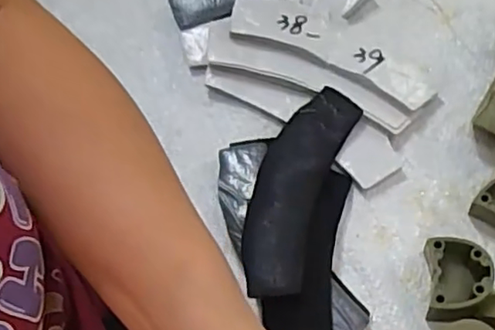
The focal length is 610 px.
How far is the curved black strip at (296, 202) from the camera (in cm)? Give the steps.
Opposite edges: (330, 88), (257, 300)
Actual span: about 14.7 cm
Span in the image = sqrt((330 - 257)^2 + (300 - 88)^2) = 224 px
Distance from the camera = focal length * actual span / span in the image = 610 * 14.7 / 224 = 40.0 cm
